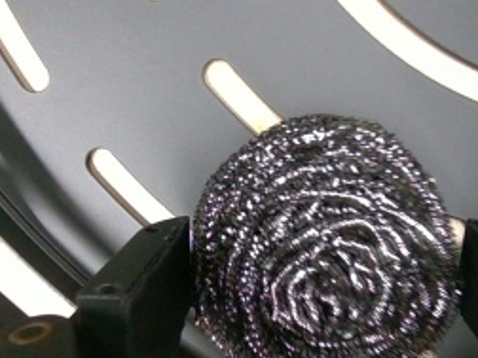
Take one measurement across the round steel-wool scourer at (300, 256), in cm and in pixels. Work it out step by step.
Actual size: about 5.0 cm
Edge pixels: (196, 260), (456, 252)
Size in the image = sqrt((456 - 196)^2 + (260 - 252)^2) = 260 px
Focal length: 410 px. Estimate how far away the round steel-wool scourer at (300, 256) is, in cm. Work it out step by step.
Distance from the camera = focal length * actual size / size in the image = 410 * 5.0 / 260 = 7.9 cm
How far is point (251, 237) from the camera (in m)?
0.077
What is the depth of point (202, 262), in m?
0.081
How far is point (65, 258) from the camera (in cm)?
11.9
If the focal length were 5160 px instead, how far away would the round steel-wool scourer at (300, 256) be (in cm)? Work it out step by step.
Distance from the camera = focal length * actual size / size in the image = 5160 * 5.0 / 260 = 99.2 cm
